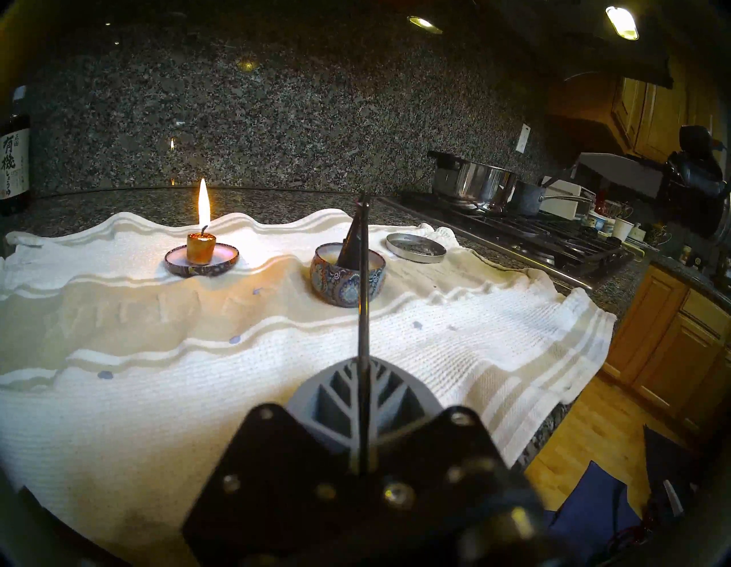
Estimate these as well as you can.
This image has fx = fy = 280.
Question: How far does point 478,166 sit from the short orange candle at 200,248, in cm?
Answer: They're about 55.9 cm apart.

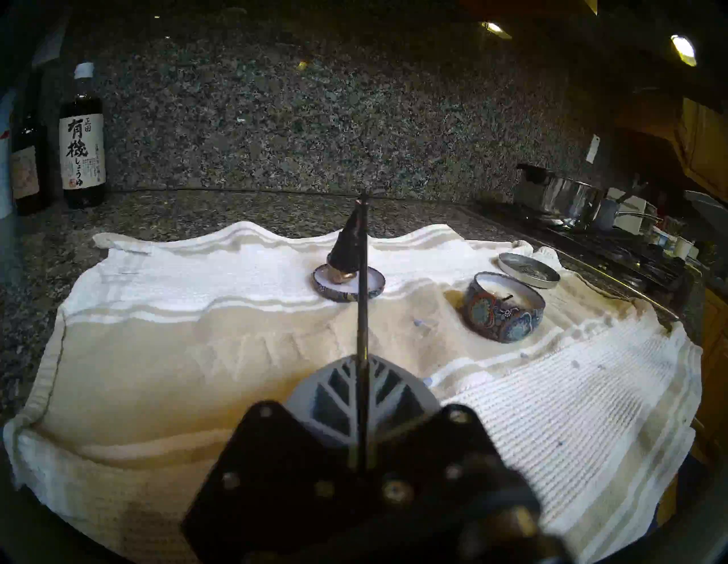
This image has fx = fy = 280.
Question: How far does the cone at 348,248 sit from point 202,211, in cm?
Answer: They're about 27.1 cm apart.

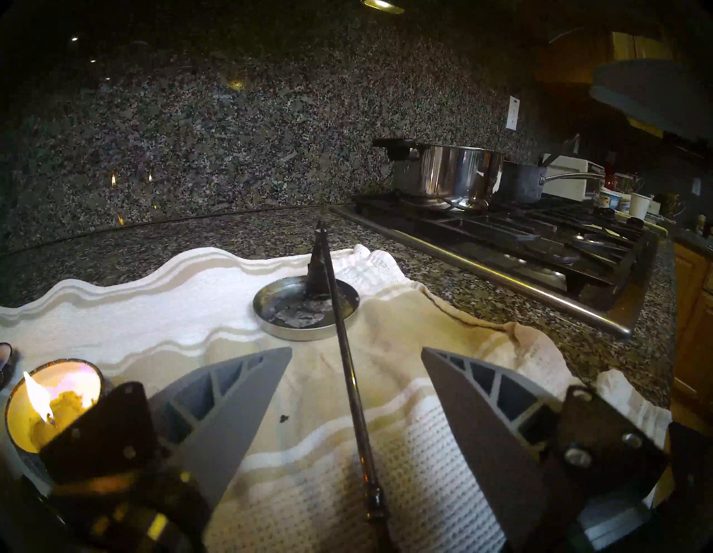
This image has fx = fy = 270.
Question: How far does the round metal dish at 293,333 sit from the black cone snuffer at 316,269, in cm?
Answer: They're about 6.2 cm apart.

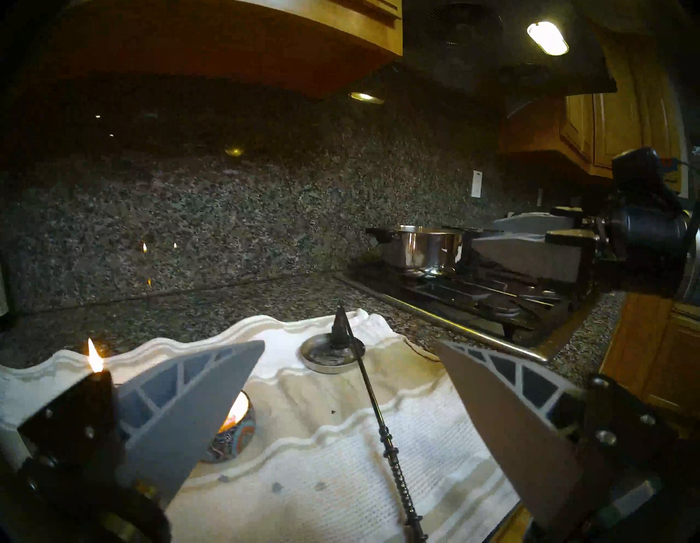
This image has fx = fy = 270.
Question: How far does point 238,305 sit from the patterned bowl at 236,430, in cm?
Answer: They're about 35.0 cm apart.

